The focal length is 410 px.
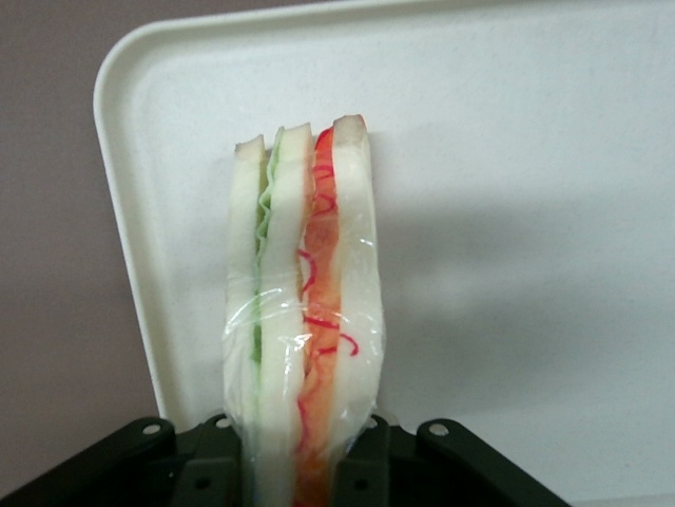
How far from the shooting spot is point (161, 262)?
18.4cm

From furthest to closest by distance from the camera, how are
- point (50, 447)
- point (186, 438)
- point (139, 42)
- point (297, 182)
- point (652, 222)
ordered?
point (50, 447) → point (652, 222) → point (139, 42) → point (297, 182) → point (186, 438)

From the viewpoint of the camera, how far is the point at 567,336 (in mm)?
194

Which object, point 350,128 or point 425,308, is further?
point 425,308

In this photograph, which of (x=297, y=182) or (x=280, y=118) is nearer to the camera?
(x=297, y=182)

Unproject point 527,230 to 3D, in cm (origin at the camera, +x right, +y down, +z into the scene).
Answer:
(8.5, -1.3, 18.4)

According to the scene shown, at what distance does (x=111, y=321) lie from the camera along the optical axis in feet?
0.633

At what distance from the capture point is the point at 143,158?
0.574 feet

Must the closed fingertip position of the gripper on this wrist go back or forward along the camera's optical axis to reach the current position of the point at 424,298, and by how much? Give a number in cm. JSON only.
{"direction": "forward", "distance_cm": 2.6}

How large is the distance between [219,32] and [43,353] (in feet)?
0.555

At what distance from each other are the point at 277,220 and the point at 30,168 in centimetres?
13.1

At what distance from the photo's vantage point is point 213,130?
17.3 centimetres

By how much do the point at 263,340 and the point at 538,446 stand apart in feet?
0.559

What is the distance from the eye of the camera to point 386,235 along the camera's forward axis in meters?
0.183

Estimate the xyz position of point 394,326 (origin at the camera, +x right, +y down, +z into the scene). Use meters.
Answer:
(0.026, 0.032, 0.192)

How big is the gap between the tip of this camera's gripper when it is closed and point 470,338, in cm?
8.1

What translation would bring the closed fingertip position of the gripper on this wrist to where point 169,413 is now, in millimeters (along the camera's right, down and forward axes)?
(-69, 20, 29)

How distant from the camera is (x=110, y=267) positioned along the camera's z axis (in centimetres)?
18.8

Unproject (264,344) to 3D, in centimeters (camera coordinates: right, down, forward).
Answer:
(-2.0, 2.3, 11.0)

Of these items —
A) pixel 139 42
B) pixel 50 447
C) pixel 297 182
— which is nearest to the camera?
pixel 297 182

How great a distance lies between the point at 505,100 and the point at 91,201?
186 millimetres

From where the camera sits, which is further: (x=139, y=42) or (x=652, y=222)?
(x=652, y=222)

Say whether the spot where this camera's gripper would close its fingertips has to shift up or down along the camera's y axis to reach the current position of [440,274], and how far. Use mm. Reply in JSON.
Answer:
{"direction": "up", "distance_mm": 46}

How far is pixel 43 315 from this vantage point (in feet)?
0.630

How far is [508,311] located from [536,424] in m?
0.062

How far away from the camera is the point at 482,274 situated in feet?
0.616

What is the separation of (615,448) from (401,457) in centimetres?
17.1
